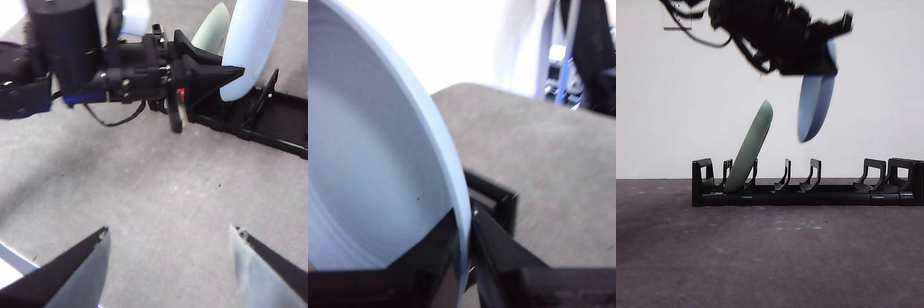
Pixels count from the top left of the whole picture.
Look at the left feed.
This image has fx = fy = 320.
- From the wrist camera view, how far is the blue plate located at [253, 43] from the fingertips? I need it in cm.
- 30.7 cm from the fingertips.
